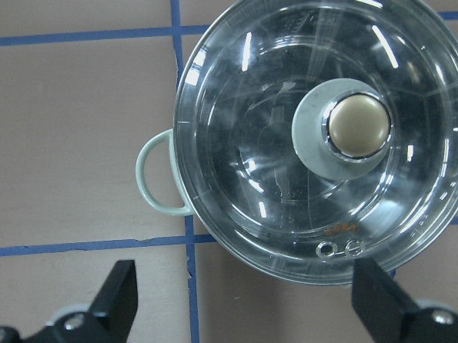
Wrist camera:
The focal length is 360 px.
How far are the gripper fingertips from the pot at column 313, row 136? 11.5 centimetres
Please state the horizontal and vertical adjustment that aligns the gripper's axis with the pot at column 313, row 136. right by 4.9 centimetres, then up by 5.2 centimetres
